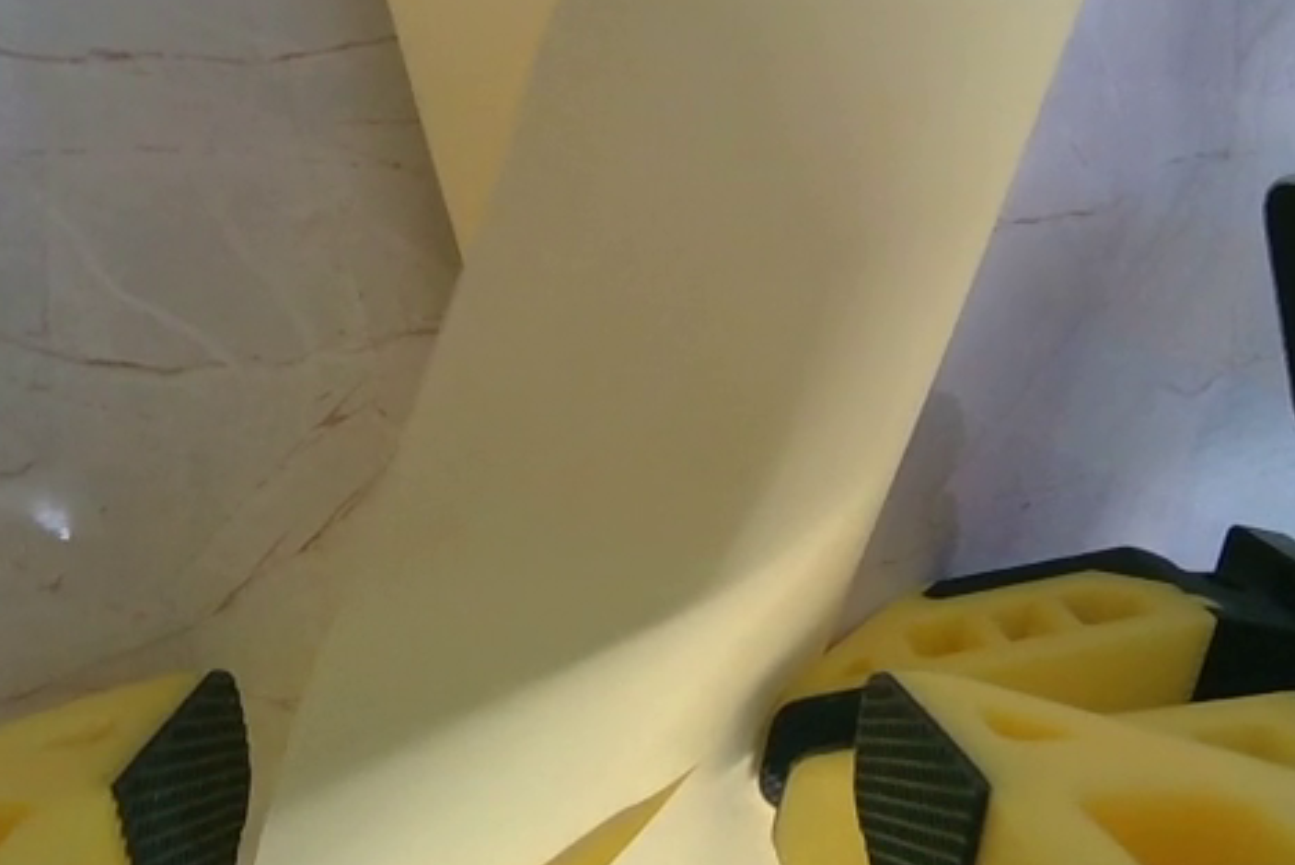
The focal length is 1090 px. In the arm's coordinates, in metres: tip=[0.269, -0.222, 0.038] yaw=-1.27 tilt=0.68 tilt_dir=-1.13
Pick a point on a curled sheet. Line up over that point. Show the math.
Curled sheet: at (534, 786)
Where the gripper would land: (527, 710)
Error right in the image ≈ 0.003 m
Error up in the image ≈ -0.014 m
Image right, in the arm's axes = (cos(yaw), sin(yaw)) = (cos(-1.27), sin(-1.27)) = (0.296, -0.955)
Image up, in the arm's axes = (-sin(yaw), cos(yaw)) = (0.955, 0.296)
Move = error right × image right + error up × image up = 0.003 × (0.296, -0.955) + (-0.014) × (0.955, 0.296) = (-0.012, -0.007) m
Goal = tip + move = (0.269, -0.222) + (-0.012, -0.007) = (0.257, -0.229) m
Distance to move = √((-0.012)² + (-0.007)²) = 0.014 m
Lined up already (within 0.02 m)? 0.014 < 0.02, so yes
